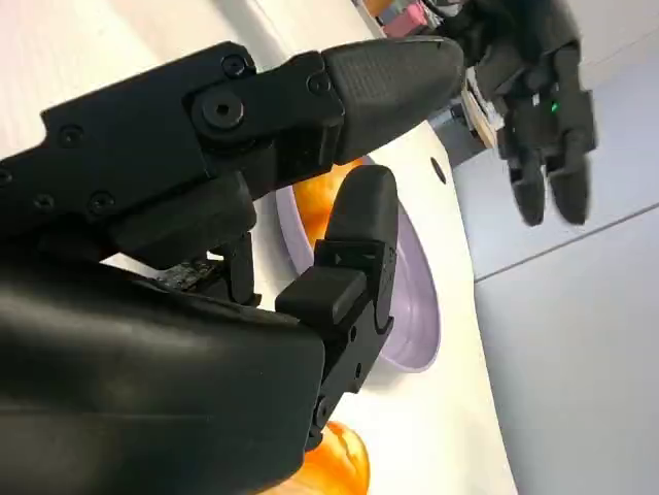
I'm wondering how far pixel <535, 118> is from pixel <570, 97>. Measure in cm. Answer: 2.0 centimetres
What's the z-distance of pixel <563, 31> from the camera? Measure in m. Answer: 0.214 metres
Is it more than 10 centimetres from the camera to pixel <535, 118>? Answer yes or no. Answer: Yes
